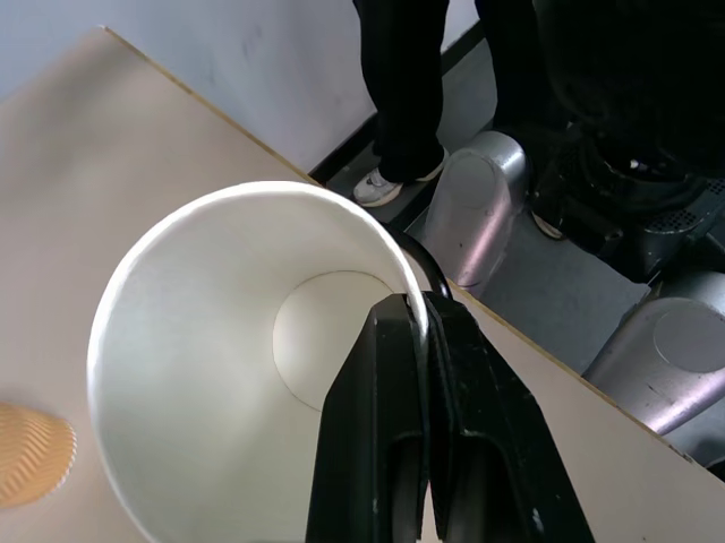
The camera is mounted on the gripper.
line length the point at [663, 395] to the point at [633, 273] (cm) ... 11
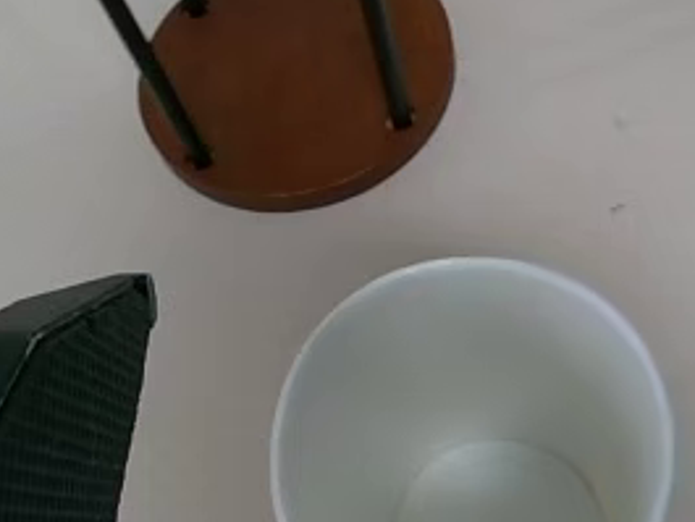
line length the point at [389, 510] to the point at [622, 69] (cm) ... 16
